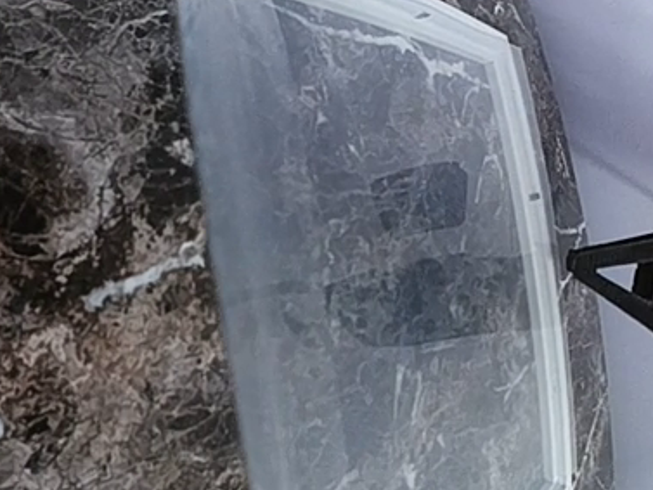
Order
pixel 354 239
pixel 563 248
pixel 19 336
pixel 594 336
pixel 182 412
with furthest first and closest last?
1. pixel 594 336
2. pixel 563 248
3. pixel 354 239
4. pixel 182 412
5. pixel 19 336

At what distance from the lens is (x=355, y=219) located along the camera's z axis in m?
0.23

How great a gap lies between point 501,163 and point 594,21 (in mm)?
305

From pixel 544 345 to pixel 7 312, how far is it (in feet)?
1.15

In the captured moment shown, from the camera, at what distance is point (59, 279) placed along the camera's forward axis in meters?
0.13

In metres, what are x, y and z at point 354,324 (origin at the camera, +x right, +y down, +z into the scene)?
(0.011, 0.030, 0.224)

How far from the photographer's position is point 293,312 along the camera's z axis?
19.6cm

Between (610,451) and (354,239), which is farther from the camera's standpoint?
(610,451)

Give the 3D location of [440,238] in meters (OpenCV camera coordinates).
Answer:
(0.056, -0.003, 0.291)

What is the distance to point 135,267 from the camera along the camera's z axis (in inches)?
6.00

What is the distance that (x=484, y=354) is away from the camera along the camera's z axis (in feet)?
1.03

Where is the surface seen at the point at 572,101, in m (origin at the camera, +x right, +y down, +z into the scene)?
(0.265, -0.151, 0.587)

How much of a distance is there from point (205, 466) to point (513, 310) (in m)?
0.25

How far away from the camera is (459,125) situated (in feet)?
1.08

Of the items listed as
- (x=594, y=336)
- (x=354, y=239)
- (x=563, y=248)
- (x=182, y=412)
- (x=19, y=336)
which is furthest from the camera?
(x=594, y=336)

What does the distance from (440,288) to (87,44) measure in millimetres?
197

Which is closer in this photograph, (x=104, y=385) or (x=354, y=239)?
(x=104, y=385)

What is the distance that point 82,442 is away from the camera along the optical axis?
0.13m

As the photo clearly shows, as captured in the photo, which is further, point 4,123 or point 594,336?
point 594,336

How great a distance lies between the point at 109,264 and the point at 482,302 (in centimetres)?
22.8

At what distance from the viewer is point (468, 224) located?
1.046 ft

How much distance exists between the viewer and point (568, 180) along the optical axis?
523 millimetres

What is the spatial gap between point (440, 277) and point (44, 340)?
0.652 feet
